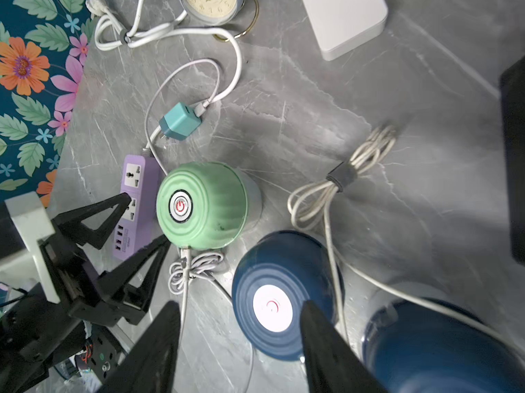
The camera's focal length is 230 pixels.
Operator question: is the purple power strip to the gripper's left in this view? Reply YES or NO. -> YES.
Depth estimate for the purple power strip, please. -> Approximately 36.4 cm.
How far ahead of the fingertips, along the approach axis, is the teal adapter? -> Approximately 25.9 cm.
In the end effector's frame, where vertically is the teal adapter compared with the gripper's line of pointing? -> 1.4 cm up.
